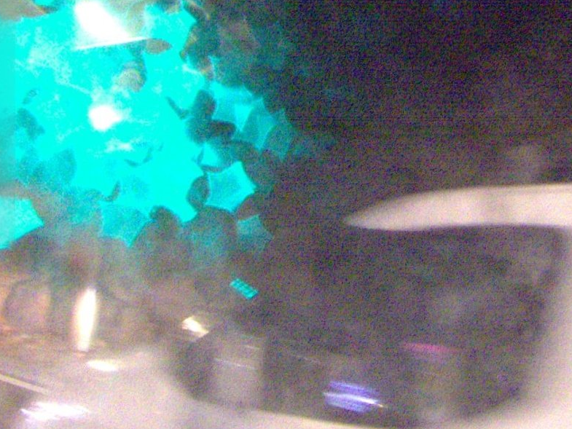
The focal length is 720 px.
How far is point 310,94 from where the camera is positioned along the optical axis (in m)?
11.5

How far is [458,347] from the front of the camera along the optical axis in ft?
10.3

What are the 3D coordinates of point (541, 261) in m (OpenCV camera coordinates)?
(0.60, 0.10, 1.61)

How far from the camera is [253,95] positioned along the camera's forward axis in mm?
14107

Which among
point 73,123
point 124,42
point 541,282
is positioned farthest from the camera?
point 73,123

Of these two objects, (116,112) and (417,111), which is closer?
(116,112)

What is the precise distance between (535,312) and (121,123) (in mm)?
7415

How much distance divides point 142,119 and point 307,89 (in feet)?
11.6

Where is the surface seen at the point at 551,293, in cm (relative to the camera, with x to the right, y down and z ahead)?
(62, 18, 159)

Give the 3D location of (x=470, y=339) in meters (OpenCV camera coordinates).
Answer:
(0.85, 0.55, 3.22)

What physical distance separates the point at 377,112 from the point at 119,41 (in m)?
4.39

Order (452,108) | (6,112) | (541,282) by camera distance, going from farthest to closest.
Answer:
(6,112) > (452,108) > (541,282)

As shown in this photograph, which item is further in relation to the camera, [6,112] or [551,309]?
[6,112]

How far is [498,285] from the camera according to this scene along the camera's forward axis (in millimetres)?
1662

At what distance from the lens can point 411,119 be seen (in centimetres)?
1122

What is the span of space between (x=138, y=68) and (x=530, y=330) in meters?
7.28

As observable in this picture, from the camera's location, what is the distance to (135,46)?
838 cm

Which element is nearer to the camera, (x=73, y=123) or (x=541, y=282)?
(x=541, y=282)

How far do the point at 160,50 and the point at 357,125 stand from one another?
3963mm

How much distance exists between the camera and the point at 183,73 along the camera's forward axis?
14533 millimetres

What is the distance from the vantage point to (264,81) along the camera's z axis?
13.8m

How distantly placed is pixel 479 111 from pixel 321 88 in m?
2.75

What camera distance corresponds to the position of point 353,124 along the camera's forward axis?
37.6 ft
